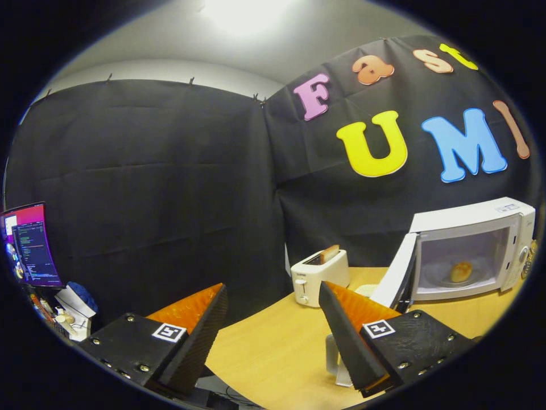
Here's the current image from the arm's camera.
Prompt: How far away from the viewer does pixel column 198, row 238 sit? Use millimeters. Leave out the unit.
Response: 751

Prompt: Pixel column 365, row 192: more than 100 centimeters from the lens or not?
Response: Nope.

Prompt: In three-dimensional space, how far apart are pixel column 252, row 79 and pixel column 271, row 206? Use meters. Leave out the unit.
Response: 1.691

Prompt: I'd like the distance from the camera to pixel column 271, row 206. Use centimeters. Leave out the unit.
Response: 103.8

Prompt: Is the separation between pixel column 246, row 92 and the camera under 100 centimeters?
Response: Nope.

